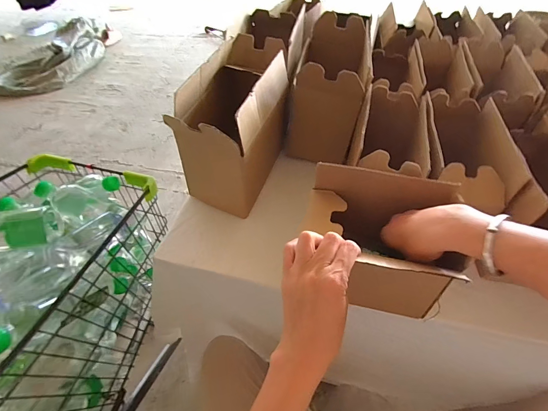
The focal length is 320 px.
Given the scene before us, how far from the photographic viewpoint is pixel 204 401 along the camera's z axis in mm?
603

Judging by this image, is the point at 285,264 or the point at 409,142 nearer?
the point at 285,264

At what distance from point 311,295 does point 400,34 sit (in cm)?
70.2

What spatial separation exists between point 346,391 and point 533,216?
2.800 ft

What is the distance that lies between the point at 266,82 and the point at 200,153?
6.22 inches

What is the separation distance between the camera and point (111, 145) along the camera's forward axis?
1.935 metres

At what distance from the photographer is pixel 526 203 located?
40.9 centimetres

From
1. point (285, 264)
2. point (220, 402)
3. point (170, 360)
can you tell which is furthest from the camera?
point (170, 360)

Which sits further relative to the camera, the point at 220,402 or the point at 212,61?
the point at 220,402

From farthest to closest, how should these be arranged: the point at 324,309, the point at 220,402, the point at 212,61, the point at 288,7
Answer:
the point at 288,7 > the point at 220,402 > the point at 212,61 > the point at 324,309

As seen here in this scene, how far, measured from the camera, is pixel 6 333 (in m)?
0.416

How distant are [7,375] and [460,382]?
2.948 feet

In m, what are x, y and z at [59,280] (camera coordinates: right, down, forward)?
(-0.350, 0.123, 0.532)

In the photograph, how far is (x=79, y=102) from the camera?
2284 millimetres

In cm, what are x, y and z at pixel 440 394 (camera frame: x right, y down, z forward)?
(41.6, 47.2, 78.3)

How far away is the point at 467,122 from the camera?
0.532m

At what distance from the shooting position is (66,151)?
6.213ft

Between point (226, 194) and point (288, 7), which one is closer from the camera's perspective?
point (226, 194)

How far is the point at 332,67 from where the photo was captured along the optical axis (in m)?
0.720

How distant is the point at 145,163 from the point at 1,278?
4.704 feet

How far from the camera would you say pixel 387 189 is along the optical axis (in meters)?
0.426

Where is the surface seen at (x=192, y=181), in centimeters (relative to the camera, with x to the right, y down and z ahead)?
(-14.9, -4.4, 59.3)

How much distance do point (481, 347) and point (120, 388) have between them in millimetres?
809
